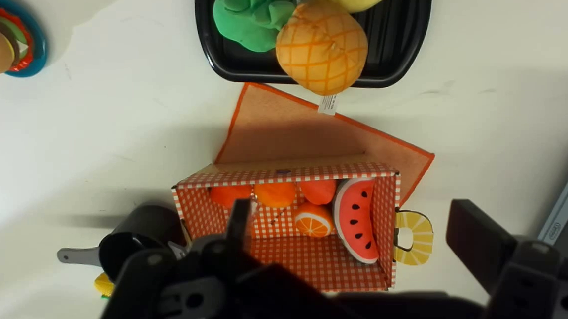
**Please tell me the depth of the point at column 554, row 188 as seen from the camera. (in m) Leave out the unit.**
0.526

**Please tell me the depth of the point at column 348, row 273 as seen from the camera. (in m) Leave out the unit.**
0.506

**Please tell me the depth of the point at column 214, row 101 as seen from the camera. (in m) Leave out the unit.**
0.487

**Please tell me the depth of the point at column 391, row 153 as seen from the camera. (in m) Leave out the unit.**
0.507

